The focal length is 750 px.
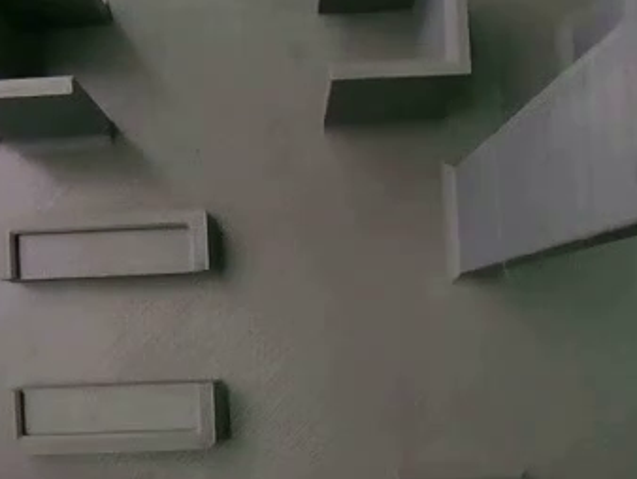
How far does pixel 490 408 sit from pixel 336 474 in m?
0.047

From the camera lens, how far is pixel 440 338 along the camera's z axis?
21.2 centimetres

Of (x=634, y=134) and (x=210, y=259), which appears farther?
(x=210, y=259)

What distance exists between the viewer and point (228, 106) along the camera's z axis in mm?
216

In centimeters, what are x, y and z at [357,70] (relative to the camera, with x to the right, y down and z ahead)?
(0.9, -3.9, 18.0)

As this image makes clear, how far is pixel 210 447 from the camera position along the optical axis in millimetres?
193

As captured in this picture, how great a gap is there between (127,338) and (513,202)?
0.365 ft

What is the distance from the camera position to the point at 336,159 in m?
0.215

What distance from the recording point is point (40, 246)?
0.656 ft

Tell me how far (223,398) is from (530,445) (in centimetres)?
8.7

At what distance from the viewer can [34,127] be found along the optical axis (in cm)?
20.1

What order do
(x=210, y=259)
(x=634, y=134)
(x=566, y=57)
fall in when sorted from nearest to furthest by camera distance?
(x=634, y=134) < (x=210, y=259) < (x=566, y=57)

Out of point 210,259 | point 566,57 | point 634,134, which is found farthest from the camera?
point 566,57

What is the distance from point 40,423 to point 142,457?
3.0cm

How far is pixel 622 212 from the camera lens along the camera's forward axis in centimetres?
11.2

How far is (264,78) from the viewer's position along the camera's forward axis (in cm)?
21.7

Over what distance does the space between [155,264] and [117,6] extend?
0.078 metres

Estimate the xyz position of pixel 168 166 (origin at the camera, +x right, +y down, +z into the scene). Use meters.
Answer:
(-0.043, -0.020, 0.213)

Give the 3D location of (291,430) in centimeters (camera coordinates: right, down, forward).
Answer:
(-0.8, 5.4, 20.7)

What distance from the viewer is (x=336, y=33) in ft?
0.720

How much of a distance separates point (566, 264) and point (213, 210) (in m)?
0.101

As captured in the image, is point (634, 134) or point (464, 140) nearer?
point (634, 134)
